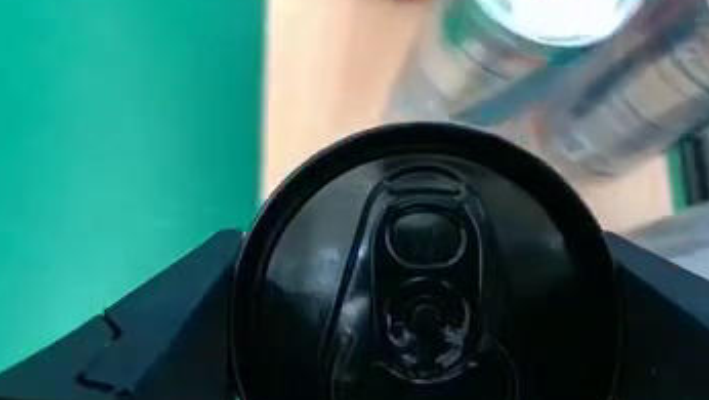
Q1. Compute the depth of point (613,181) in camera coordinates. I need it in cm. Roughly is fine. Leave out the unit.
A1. 32

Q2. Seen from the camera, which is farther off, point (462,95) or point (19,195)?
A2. point (19,195)

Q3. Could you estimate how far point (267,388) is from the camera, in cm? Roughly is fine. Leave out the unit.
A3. 10

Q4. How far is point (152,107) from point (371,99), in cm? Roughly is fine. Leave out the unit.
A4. 12

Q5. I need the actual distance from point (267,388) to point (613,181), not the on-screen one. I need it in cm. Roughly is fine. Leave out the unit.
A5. 26

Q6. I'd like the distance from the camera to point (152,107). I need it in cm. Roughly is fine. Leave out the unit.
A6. 34

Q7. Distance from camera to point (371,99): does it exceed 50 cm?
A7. no

